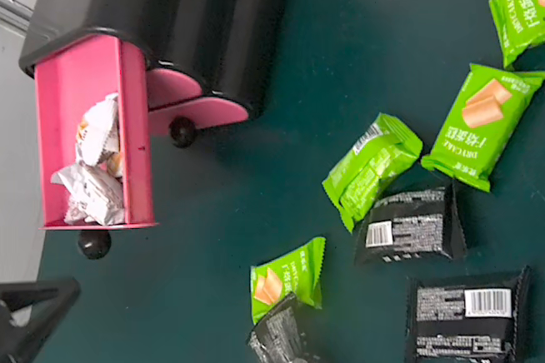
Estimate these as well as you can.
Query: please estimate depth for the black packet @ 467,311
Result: The black packet @ 467,311 sits about 33.8 cm away.
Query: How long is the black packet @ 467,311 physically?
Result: Maybe 7.2 cm.
